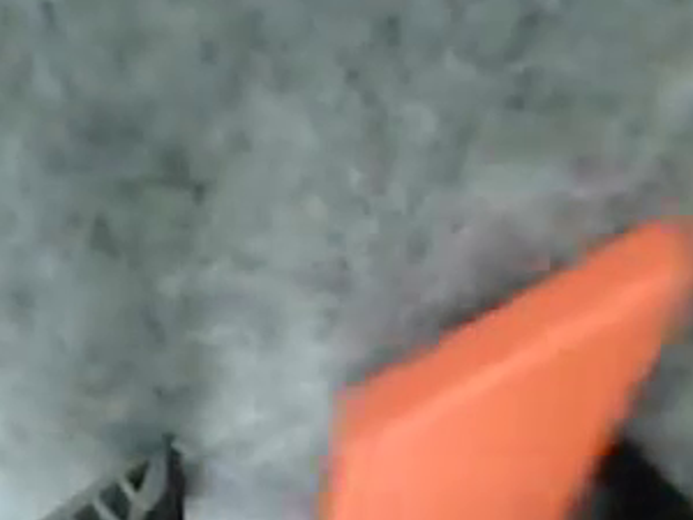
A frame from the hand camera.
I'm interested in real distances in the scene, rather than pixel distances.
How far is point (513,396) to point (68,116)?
4.8 centimetres

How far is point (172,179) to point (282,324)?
2.1 centimetres

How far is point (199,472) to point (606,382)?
4.8 centimetres

